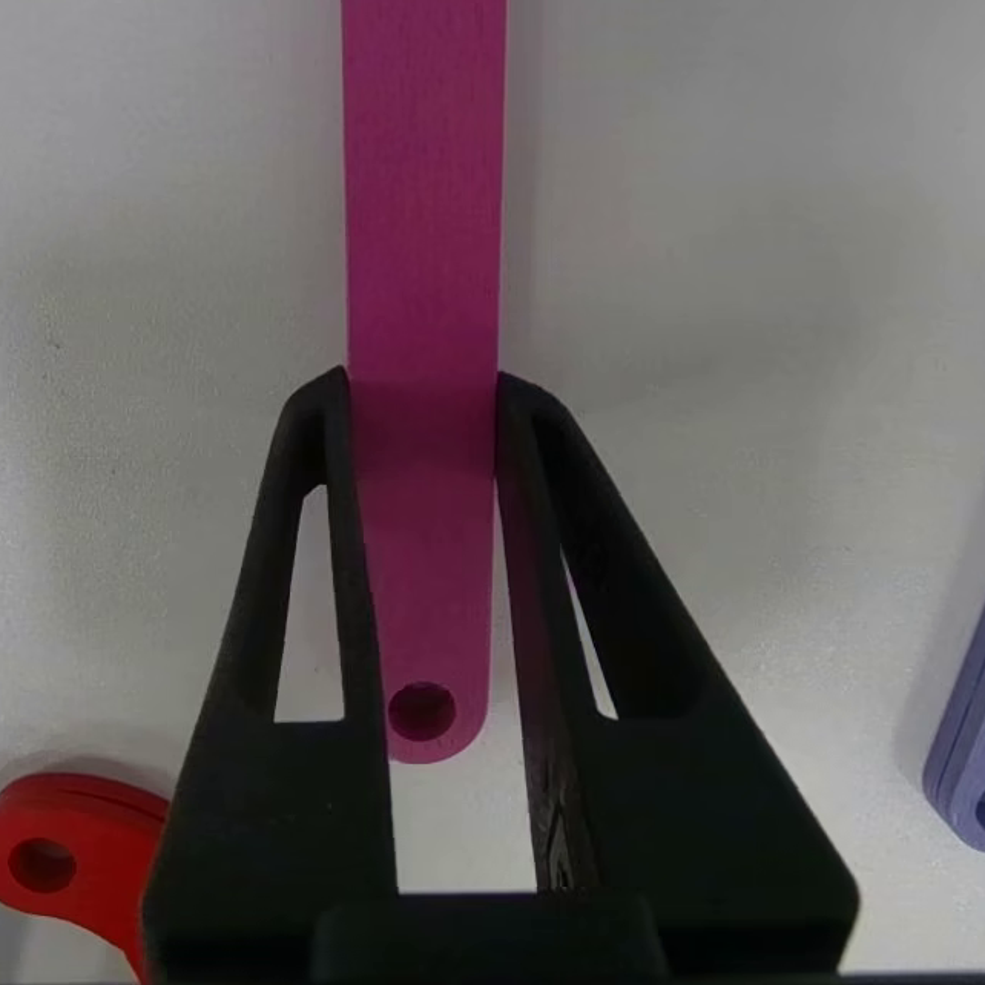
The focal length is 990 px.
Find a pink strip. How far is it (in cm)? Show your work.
Pixel: (421, 405)
Opposite edges: (349, 333), (497, 333)
Span in pixels = 497 - 349 = 148 px
True span: about 1.6 cm
Distance from the camera = focal length * true span / span in pixels = 990 * 1.6 / 148 = 10.7 cm
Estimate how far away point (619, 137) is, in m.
0.120
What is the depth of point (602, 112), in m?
0.119
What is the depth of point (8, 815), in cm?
13.7
